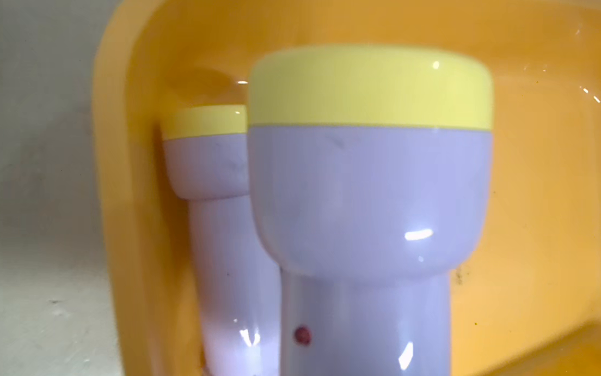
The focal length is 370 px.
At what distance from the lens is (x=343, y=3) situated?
5.80 inches

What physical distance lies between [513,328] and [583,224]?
0.345 ft

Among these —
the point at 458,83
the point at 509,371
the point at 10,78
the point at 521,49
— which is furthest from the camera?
the point at 509,371

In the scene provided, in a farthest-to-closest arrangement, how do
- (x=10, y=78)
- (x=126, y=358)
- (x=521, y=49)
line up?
(x=521, y=49) → (x=10, y=78) → (x=126, y=358)

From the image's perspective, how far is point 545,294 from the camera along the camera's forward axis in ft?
0.81

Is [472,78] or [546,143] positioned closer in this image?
[472,78]

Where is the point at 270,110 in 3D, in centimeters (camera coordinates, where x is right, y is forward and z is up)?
(-0.4, 6.4, 1.2)

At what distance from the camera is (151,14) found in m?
0.12

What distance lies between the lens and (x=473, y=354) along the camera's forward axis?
0.23 m

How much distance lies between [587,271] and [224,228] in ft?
0.95

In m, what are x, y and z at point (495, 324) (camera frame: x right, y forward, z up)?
(0.137, 0.233, -0.090)

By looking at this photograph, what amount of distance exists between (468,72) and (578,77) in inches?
10.92

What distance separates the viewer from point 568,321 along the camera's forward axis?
9.98 inches

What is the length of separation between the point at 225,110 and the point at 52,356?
123mm

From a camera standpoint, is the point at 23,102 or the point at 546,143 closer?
the point at 23,102

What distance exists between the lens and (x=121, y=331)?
0.384 feet

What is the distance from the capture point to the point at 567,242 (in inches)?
10.02

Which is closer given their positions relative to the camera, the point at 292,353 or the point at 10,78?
the point at 292,353

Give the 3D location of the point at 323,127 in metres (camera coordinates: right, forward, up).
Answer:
(0.004, 0.057, 0.009)

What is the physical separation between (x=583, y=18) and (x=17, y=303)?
0.30 meters

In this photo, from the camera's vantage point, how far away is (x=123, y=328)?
0.384 feet

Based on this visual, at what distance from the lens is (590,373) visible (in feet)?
0.77

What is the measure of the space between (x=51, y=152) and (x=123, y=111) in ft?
0.26
